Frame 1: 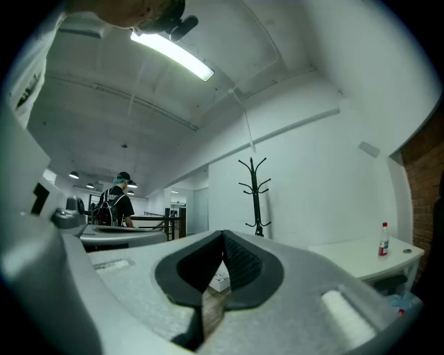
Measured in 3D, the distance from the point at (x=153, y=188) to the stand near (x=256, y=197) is 22 ft.
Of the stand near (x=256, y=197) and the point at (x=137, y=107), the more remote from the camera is the point at (x=137, y=107).
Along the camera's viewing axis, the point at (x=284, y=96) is 4 ft out.
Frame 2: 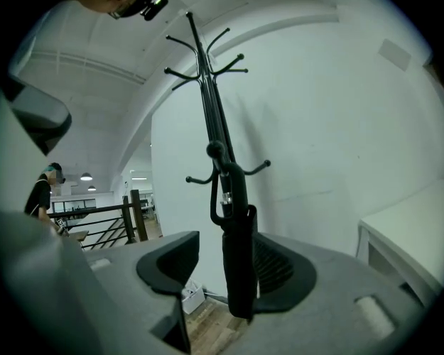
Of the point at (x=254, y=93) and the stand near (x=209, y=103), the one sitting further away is the point at (x=254, y=93).
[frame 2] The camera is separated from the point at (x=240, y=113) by 2 ft.
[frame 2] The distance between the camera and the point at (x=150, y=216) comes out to 17 ft.
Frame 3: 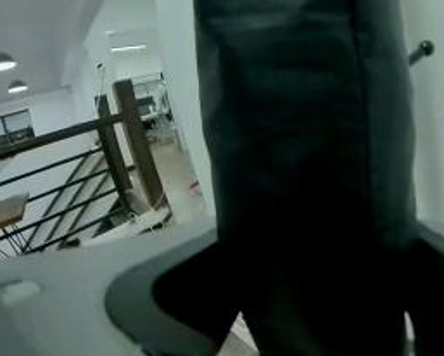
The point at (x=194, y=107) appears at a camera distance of 4 ft.
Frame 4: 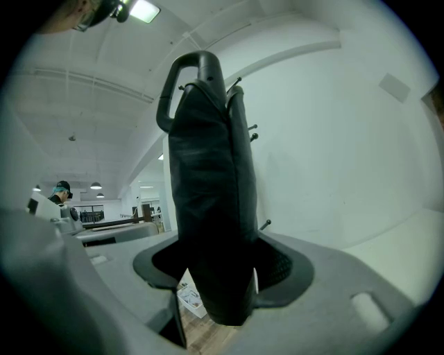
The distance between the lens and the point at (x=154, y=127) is 5 ft.
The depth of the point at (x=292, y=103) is 2 ft.
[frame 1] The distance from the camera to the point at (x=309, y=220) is 3 ft.
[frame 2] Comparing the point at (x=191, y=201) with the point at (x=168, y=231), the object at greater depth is the point at (x=168, y=231).
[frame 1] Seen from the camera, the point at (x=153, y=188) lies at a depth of 19 ft.
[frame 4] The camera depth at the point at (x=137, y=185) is 14 ft.
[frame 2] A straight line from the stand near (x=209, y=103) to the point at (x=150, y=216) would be 22 ft long.
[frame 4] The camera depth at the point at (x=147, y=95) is 6 ft.
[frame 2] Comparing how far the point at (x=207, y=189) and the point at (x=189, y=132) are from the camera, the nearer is the point at (x=207, y=189).
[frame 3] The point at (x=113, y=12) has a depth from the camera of 15 ft.
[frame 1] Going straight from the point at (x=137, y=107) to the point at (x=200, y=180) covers 15 ft.
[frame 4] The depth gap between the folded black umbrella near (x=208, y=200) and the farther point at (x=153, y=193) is 16 ft.
